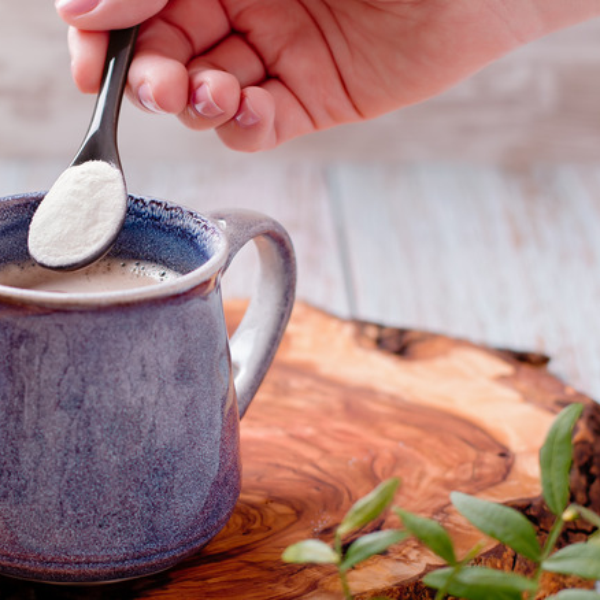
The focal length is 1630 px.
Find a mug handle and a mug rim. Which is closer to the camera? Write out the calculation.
Mug handle: at (263, 300), depth ≈ 51.1 cm
Mug rim: at (80, 296), depth ≈ 42.2 cm
Depths: 42.2 < 51.1
Closer to the camera: mug rim
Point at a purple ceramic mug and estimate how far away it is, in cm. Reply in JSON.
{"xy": [89, 393], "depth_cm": 43.0}
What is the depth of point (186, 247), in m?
0.480
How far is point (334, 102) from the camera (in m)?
0.624
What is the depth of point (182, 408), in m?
0.441
